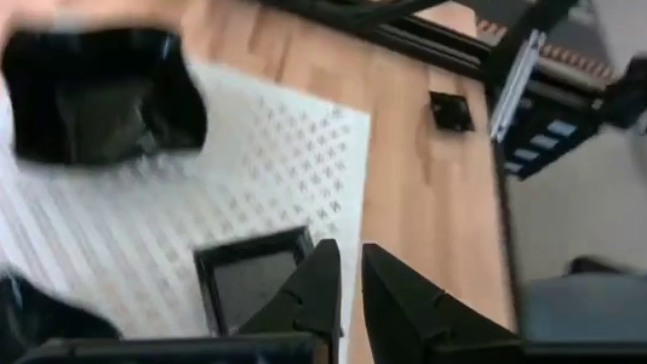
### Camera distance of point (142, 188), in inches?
Somewhere near 8.9 inches.

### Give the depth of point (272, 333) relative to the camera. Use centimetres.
It's about 6.0 centimetres away.

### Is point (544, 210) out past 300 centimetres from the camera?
no

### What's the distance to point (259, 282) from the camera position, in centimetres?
The camera is 21.0 centimetres from point (259, 282).

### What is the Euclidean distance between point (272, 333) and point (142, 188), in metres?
It's about 0.192 metres.

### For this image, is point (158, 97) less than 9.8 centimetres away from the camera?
no

